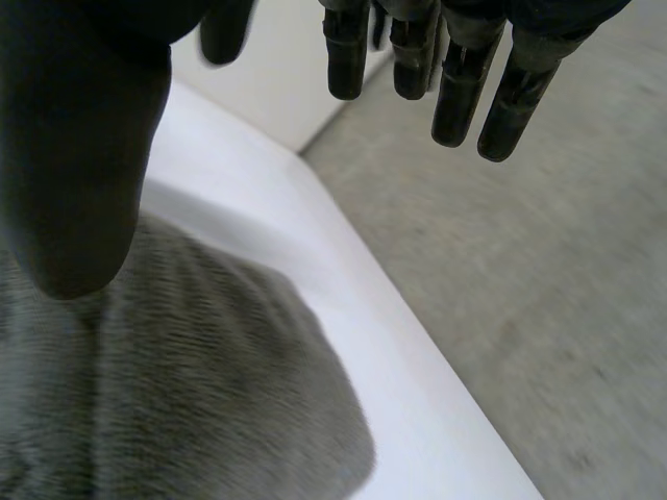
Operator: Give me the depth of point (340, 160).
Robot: Point (340, 160) sits about 91.2cm away.
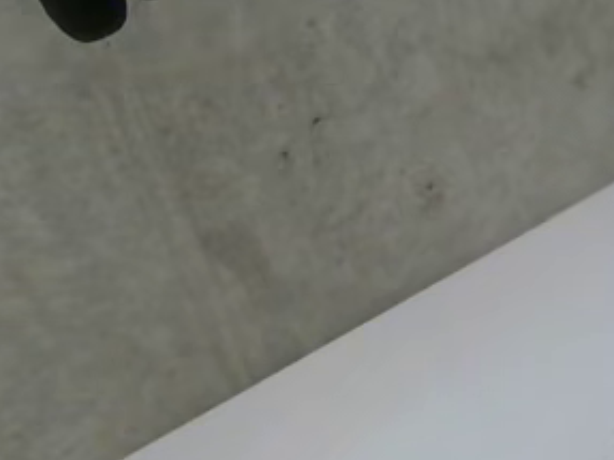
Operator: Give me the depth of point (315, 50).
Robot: Point (315, 50) sits about 67.6cm away.
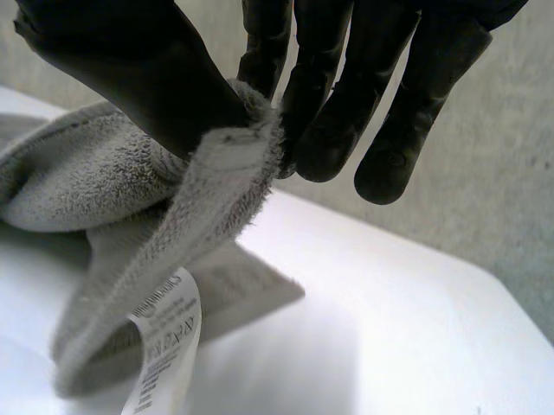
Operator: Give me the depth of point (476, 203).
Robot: Point (476, 203) sits about 61.7cm away.
